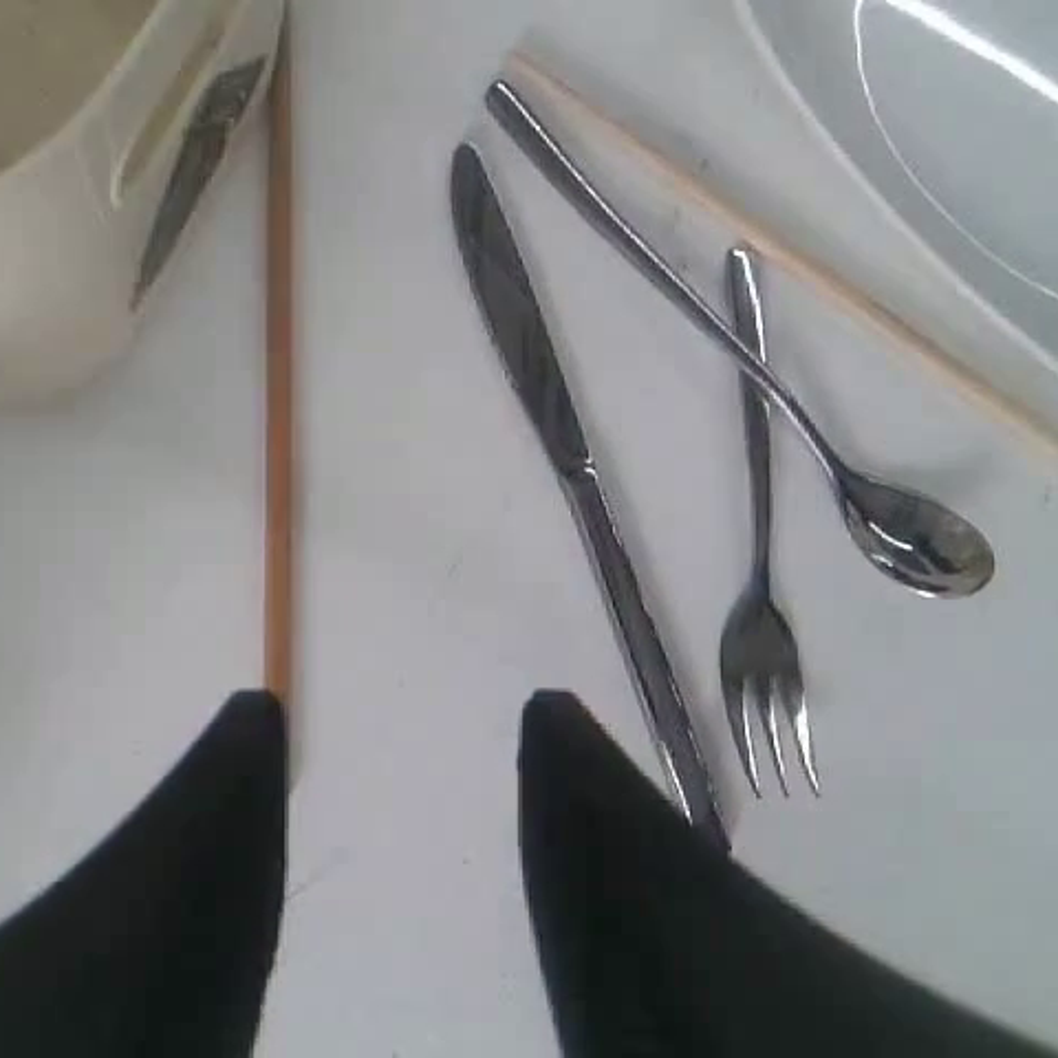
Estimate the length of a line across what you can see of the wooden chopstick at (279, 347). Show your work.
Real span ≈ 18.9 cm
Opposite edges: (279, 47), (279, 697)
Span in the image = 697 − 47 = 650 px
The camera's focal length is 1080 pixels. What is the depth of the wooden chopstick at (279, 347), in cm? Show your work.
Distance from the camera = focal length × real span / span in the image = 1080 × 18.9 / 650 = 31.4 cm
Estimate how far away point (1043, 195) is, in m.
0.34
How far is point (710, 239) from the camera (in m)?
0.33
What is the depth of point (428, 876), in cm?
28.0
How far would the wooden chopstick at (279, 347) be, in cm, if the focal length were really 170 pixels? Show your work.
Distance from the camera = focal length × real span / span in the image = 170 × 18.9 / 650 = 4.9 cm
